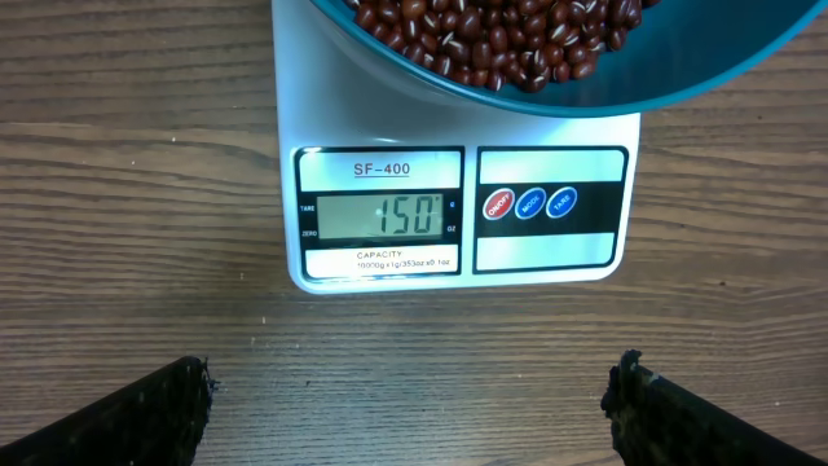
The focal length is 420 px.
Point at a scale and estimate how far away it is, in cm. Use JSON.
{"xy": [470, 194], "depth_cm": 17.8}
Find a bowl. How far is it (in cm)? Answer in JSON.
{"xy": [703, 39], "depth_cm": 11.8}
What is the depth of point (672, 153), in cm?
20.9
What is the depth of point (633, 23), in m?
0.140
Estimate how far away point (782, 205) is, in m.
0.222
